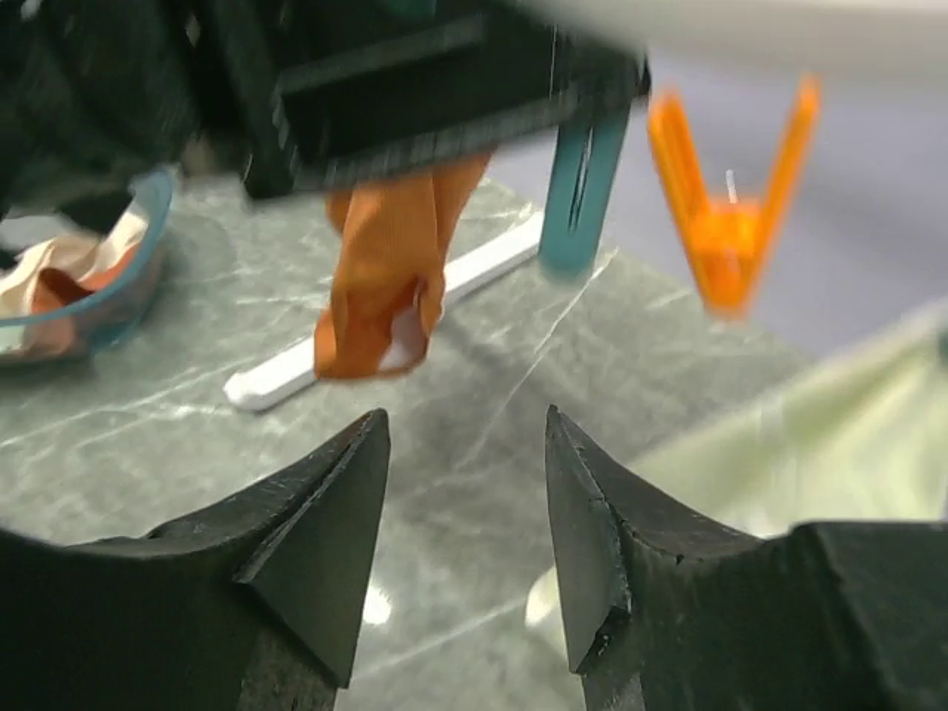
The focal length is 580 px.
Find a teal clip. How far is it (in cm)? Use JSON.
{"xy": [587, 148], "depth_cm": 13.8}
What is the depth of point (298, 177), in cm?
14.1
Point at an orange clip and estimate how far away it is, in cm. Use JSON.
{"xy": [729, 236], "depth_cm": 14.0}
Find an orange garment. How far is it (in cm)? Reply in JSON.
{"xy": [396, 222], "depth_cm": 28.8}
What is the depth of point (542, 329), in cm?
56.3
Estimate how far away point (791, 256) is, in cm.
52.2
